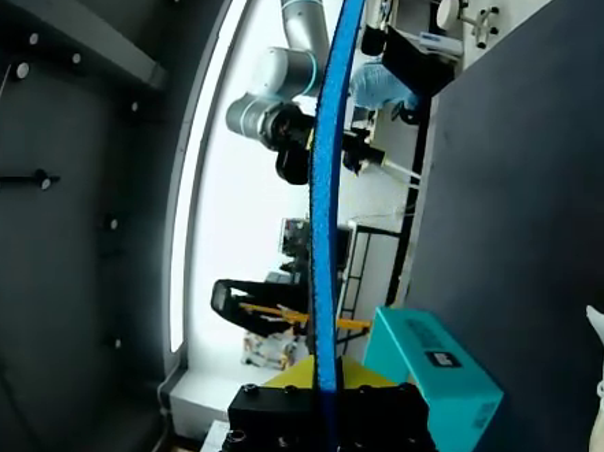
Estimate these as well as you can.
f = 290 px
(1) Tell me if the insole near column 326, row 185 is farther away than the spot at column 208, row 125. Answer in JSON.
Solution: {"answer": false}
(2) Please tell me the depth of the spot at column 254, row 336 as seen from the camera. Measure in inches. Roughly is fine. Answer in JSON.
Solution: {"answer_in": 132}
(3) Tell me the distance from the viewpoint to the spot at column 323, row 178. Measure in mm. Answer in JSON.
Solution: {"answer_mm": 81}
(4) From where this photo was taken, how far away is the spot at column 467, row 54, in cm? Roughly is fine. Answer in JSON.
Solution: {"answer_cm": 208}
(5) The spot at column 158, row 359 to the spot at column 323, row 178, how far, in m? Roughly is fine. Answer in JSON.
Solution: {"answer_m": 3.90}
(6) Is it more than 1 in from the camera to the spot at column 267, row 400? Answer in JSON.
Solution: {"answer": true}
